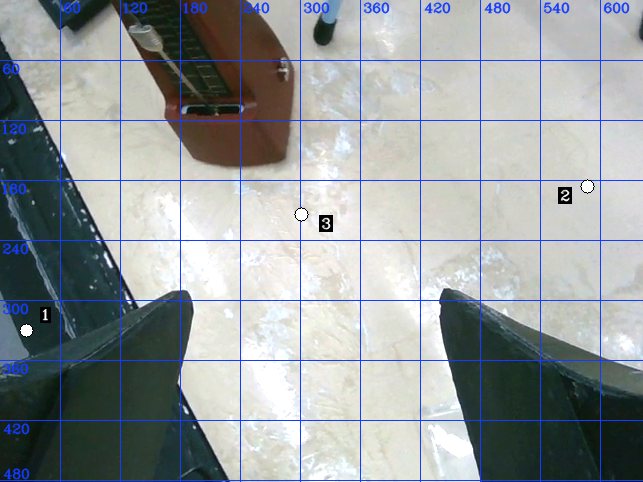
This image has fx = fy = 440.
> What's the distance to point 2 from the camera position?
Relative to the camera, point 2 sits at a depth of 14.0 in.
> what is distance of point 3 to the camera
As far as I can tell, point 3 is 15.4 in from the camera.
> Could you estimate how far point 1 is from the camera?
The camera is separated from point 1 by 15.9 in.
